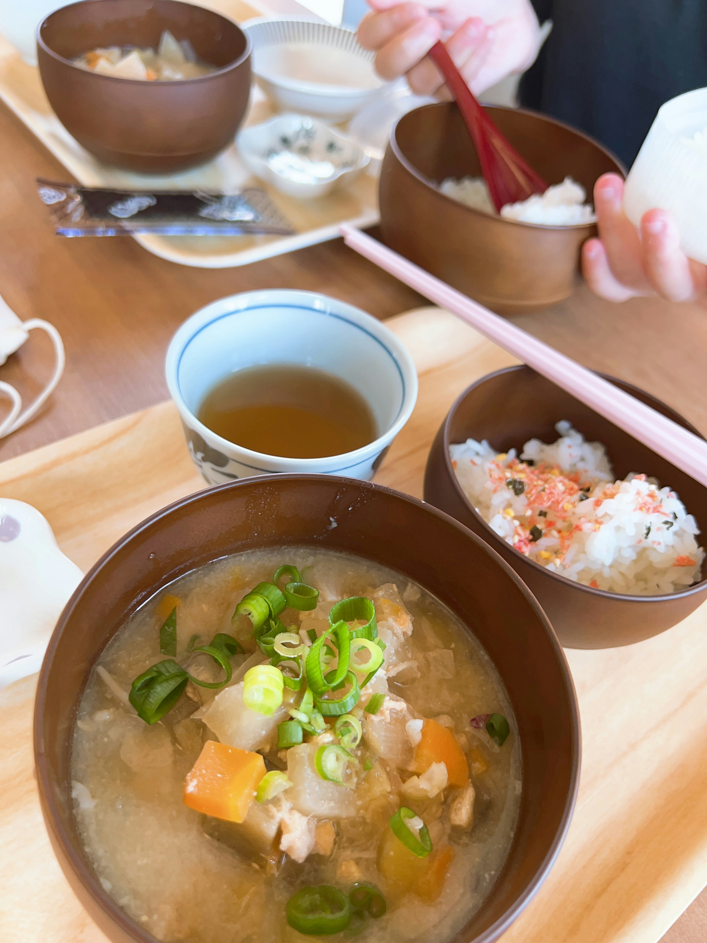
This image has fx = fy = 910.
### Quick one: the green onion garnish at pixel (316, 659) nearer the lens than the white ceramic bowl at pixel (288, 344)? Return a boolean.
True

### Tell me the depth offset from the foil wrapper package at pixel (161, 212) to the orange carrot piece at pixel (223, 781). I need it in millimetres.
-175 millimeters.

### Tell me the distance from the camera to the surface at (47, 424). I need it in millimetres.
345 millimeters.

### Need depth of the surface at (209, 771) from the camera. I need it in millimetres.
228 millimeters.

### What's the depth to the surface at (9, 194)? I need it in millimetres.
435 millimeters.

